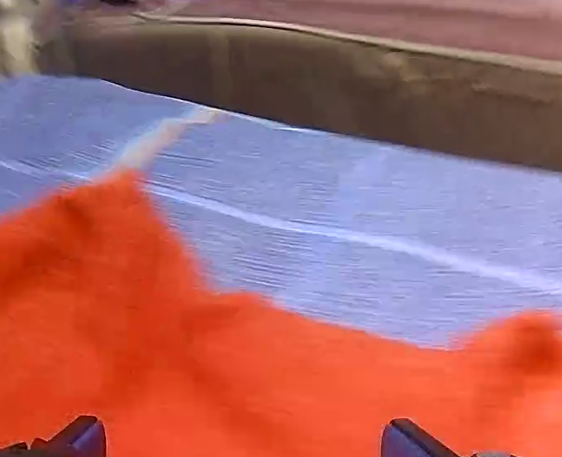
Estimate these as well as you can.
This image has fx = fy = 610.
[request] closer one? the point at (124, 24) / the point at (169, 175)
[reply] The point at (169, 175).
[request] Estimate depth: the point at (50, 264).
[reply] 28.5 cm.
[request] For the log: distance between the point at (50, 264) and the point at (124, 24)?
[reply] 66.0 cm.
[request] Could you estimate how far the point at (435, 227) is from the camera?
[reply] 35.6 cm.
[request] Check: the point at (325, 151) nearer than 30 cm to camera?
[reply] Nope.
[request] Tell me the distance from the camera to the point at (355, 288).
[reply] 31.6 cm.
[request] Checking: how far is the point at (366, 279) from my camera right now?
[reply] 32.1 cm.
